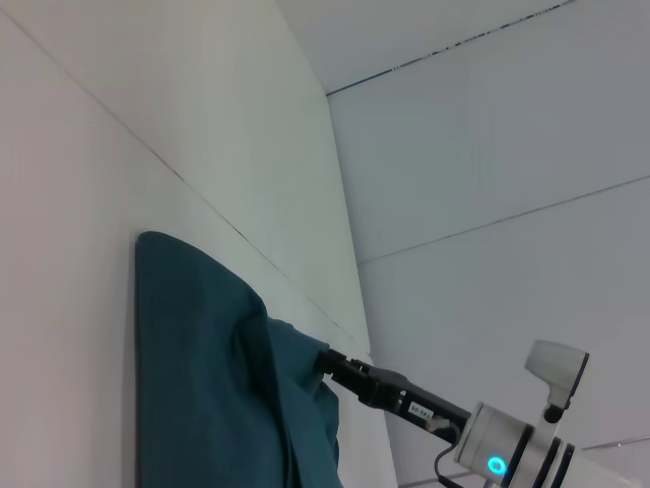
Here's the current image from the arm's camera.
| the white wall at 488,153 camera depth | 1.087 meters |
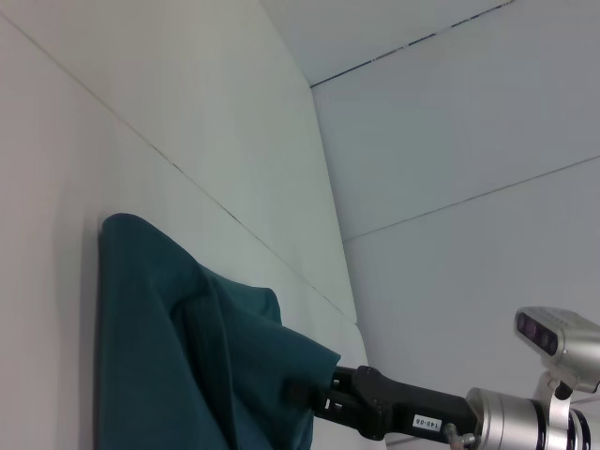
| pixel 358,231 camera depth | 1.106 meters |
